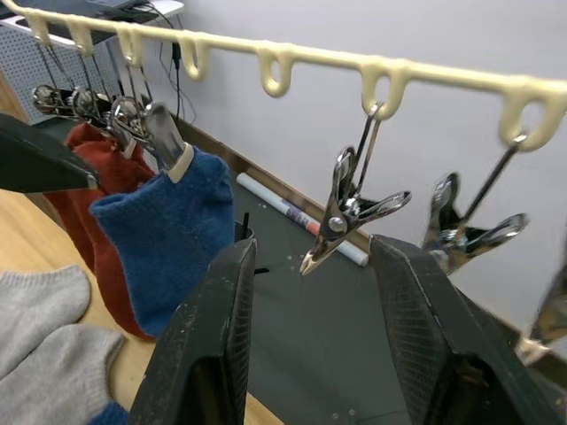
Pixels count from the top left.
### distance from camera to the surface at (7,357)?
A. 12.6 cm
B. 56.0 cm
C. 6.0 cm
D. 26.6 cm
D

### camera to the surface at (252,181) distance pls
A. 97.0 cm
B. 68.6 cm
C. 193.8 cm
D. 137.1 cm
D

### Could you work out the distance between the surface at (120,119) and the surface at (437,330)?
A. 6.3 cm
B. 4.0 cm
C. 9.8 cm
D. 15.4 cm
D

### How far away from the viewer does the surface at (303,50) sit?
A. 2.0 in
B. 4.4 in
B

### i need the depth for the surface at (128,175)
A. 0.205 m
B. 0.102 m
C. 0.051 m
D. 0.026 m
A

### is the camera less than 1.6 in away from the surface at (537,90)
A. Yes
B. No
B

